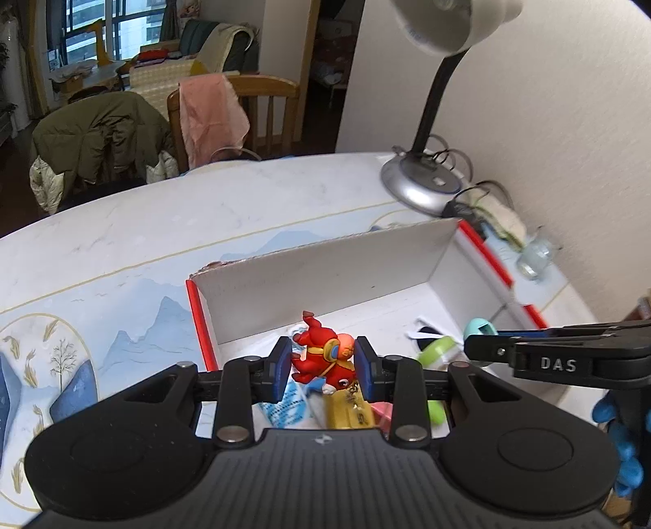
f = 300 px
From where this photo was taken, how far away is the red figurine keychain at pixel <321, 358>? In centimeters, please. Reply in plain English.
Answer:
The red figurine keychain at pixel <321, 358> has a depth from the camera of 14.6 centimeters.
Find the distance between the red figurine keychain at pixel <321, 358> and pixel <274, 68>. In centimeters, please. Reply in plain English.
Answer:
A string stretched from the red figurine keychain at pixel <321, 358> to pixel <274, 68> would measure 206.4 centimeters.
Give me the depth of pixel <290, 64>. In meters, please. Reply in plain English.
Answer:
From the viewpoint of this photo, pixel <290, 64> is 1.684 meters away.
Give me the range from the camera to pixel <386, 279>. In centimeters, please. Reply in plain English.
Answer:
From the lens, pixel <386, 279> is about 34.1 centimeters away.
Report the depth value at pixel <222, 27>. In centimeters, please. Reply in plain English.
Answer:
Pixel <222, 27> lies at roughly 149.3 centimeters from the camera.
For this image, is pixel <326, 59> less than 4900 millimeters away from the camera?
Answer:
yes
